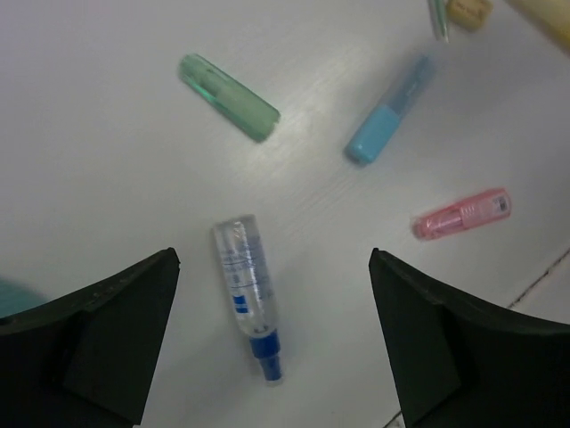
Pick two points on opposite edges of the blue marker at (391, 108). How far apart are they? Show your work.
Actual size ≈ 2.4 cm
Opposite edges: (380, 100), (403, 117)
Apparent size = √((403 - 380)² + (117 - 100)²) = 29 px
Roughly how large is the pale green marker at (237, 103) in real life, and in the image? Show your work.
Actual size ≈ 8.7 cm
Opposite edges: (180, 61), (272, 129)
Apparent size = √((272 - 180)² + (129 - 61)²) = 114 px
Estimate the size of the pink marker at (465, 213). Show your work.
Actual size ≈ 8.9 cm
Opposite edges: (414, 231), (510, 199)
Apparent size = √((510 - 414)² + (231 - 199)²) = 101 px
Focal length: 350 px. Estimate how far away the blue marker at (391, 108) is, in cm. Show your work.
Distance = focal length · actual size / apparent size = 350 · 2.4 / 29 = 29.0 cm
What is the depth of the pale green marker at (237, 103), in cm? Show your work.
Distance = focal length · actual size / apparent size = 350 · 8.7 / 114 = 26.7 cm
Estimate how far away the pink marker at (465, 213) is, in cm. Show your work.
Distance = focal length · actual size / apparent size = 350 · 8.9 / 101 = 30.8 cm
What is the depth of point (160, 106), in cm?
26.7
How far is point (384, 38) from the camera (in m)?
0.290
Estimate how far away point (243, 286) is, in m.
0.252
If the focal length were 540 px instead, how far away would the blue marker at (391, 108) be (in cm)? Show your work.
Distance = focal length · actual size / apparent size = 540 · 2.4 / 29 = 44.7 cm
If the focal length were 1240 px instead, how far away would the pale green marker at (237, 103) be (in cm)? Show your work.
Distance = focal length · actual size / apparent size = 1240 · 8.7 / 114 = 94.6 cm
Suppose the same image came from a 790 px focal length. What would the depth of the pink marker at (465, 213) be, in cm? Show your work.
Distance = focal length · actual size / apparent size = 790 · 8.9 / 101 = 69.6 cm
